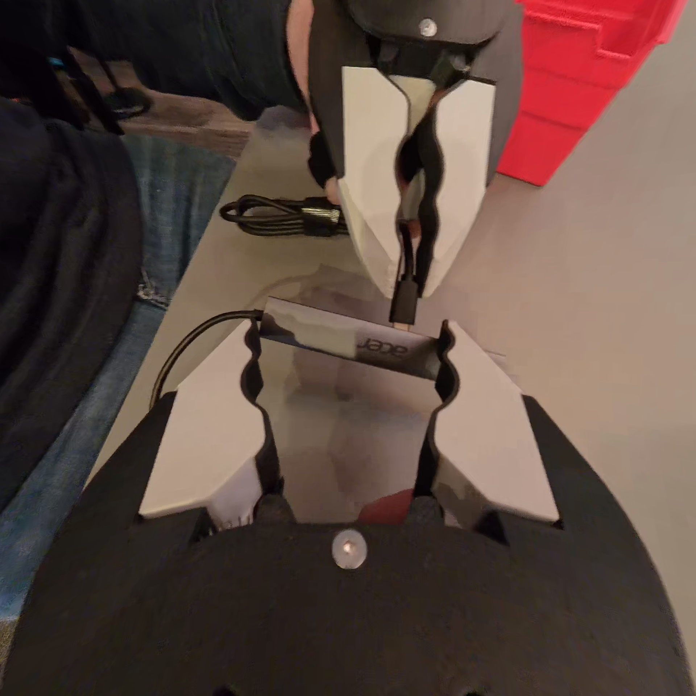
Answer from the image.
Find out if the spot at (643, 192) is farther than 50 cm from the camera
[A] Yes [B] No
[B] No
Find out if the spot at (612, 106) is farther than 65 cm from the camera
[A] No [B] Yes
[A] No
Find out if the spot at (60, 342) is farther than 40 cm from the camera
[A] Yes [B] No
[B] No
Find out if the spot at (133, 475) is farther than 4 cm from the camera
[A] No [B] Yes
[B] Yes
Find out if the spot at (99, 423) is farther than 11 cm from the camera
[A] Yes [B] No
[A] Yes
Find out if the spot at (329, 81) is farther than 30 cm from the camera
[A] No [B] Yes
[A] No
